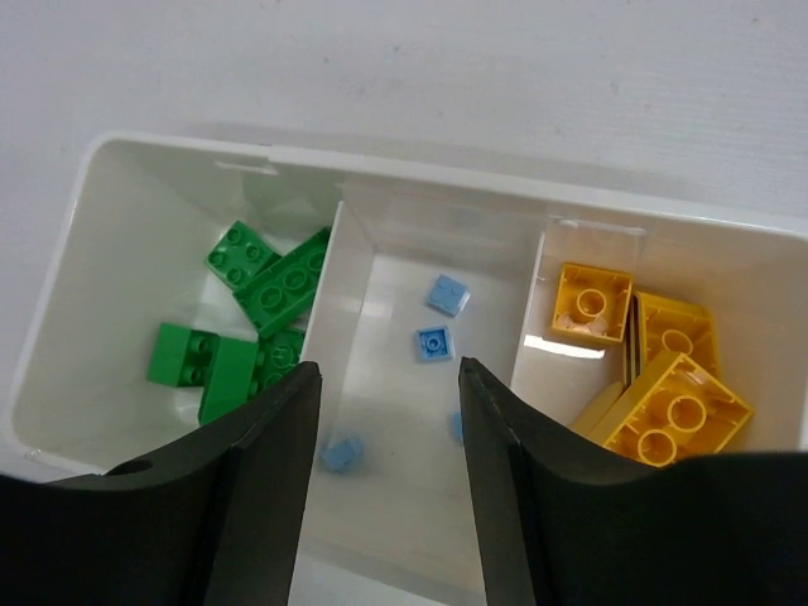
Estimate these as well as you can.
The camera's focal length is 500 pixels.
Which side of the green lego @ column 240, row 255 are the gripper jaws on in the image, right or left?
Right.

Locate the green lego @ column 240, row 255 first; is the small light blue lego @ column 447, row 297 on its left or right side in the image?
Right.

